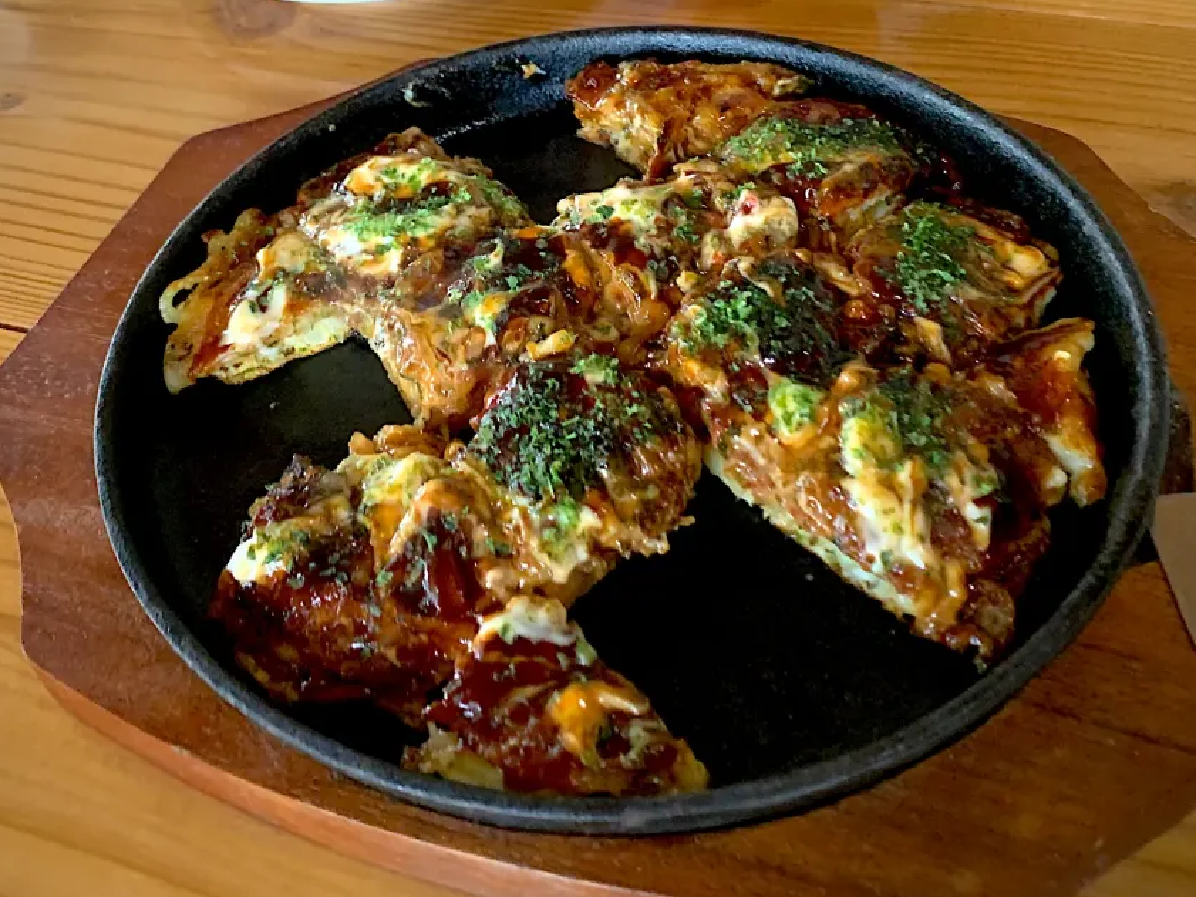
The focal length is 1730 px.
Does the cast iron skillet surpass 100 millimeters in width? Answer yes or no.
Yes.
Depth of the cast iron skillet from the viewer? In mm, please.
Around 393 millimeters.
